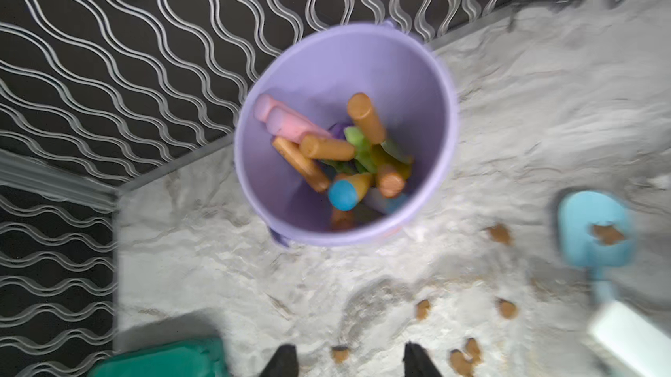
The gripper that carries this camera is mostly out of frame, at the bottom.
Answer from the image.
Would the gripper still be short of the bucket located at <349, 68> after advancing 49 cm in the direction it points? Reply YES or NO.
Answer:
NO
